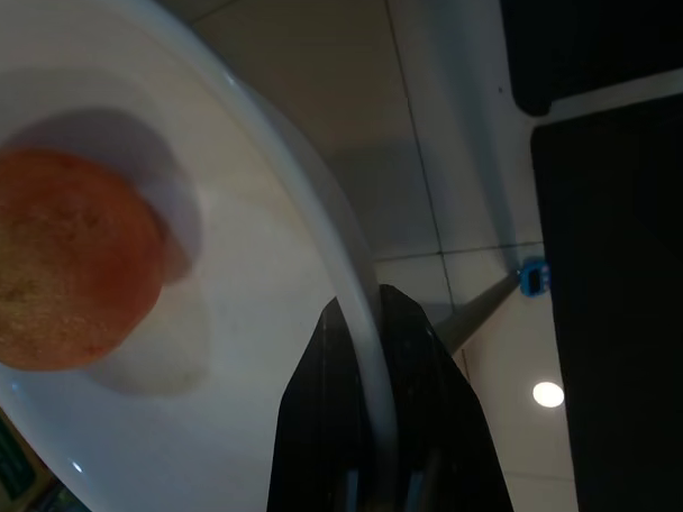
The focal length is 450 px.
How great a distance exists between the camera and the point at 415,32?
30.87 inches

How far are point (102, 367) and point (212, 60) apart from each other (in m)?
0.139

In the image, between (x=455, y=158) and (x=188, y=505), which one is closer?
(x=188, y=505)

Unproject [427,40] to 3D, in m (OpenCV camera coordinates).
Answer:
(0.150, -0.374, 0.782)

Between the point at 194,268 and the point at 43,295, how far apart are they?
0.136 ft

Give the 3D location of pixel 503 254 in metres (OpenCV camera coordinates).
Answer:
(0.303, -0.003, 0.839)

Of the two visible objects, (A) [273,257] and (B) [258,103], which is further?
(A) [273,257]

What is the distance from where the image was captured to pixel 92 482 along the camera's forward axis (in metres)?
0.158

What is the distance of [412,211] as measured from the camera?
0.879 m

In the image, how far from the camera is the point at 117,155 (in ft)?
0.422

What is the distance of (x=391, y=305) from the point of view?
0.082 meters

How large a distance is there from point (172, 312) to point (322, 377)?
0.096m

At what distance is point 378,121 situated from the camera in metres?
0.846

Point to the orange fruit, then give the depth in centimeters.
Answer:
(61, 259), 11.5 centimeters

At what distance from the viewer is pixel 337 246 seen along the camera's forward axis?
0.218 ft

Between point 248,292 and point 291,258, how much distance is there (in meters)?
0.022

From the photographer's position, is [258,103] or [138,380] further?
[138,380]

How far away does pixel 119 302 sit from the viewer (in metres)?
0.128
